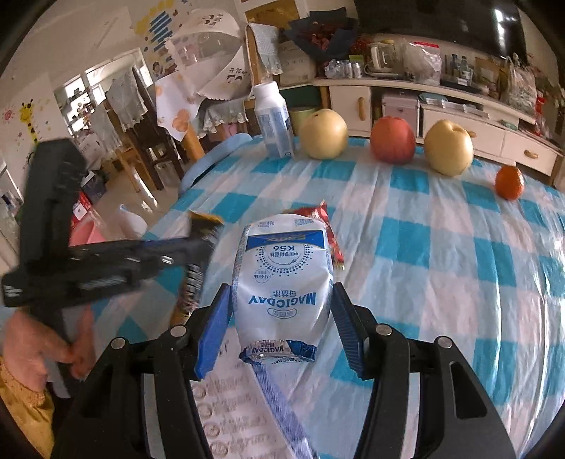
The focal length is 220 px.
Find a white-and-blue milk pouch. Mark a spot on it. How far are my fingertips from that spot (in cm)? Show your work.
Where the fingertips would meet: at (286, 293), depth ≈ 12.9 cm
White-and-blue milk pouch: at (283, 271), depth ≈ 11.3 cm
Ahead = object depth − fingertip depth = 11.3 − 12.9 = -1.6 cm
Right of the fingertips ≈ -0.2 cm
Down from the fingertips ≈ -1.7 cm
Distance = √(ahead² + right² + down²) = √((-1.6)² + (-0.2)² + (-1.7)²) = 2.3 cm
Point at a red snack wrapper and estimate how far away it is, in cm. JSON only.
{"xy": [318, 211], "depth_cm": 21.4}
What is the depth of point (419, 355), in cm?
6.3
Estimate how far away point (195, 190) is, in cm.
35.4
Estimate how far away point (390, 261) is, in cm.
18.0
